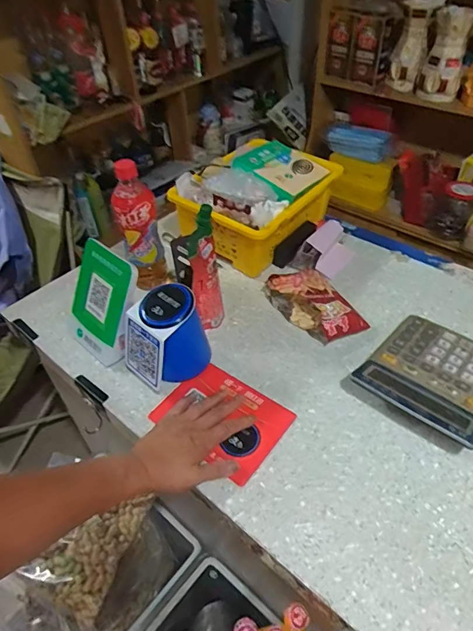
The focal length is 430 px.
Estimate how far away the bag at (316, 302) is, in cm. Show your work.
Edge pixels: (272, 274), (338, 339)
Physical size ≈ 14.7 cm
Size in pixels = √((338 − 272)² + (339 − 274)²) = 93 px
Distance from the camera = focal length × physical size / size in pixels = 430 × 14.7 / 93 = 68.0 cm
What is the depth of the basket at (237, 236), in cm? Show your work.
Edge pixels: (176, 213), (342, 169)
Physical size ≈ 32.2 cm
Size in pixels = √((342 − 176)² + (213 − 169)²) = 172 px
Distance from the camera = focal length × physical size / size in pixels = 430 × 32.2 / 172 = 80.5 cm
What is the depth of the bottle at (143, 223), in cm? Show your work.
Edge pixels: (118, 160), (160, 284)
Physical size ≈ 21.2 cm
Size in pixels = √((160 − 118)² + (284 − 160)²) = 131 px
Distance from the camera = focal length × physical size / size in pixels = 430 × 21.2 / 131 = 69.6 cm
